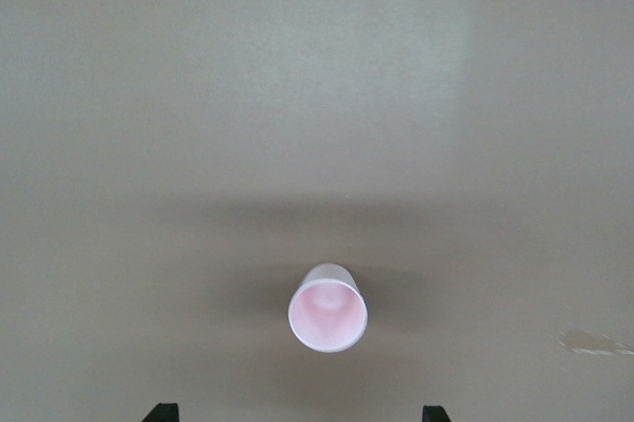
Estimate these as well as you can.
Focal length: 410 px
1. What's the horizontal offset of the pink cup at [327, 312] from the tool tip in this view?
Right by 0.3 in
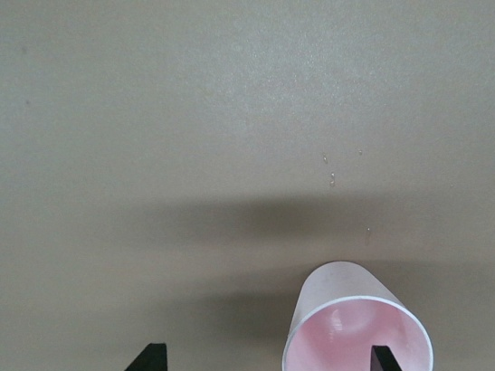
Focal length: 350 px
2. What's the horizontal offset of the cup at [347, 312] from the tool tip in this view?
Right by 2.0 in
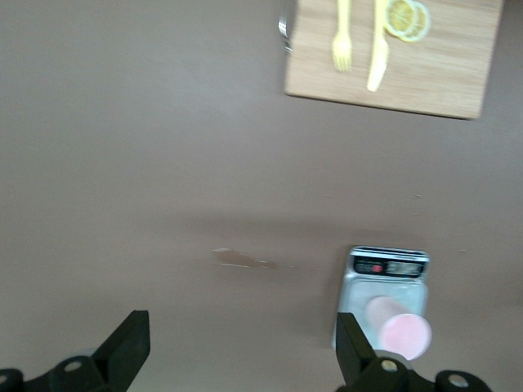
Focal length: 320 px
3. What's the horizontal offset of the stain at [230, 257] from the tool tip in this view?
Left by 1.9 in
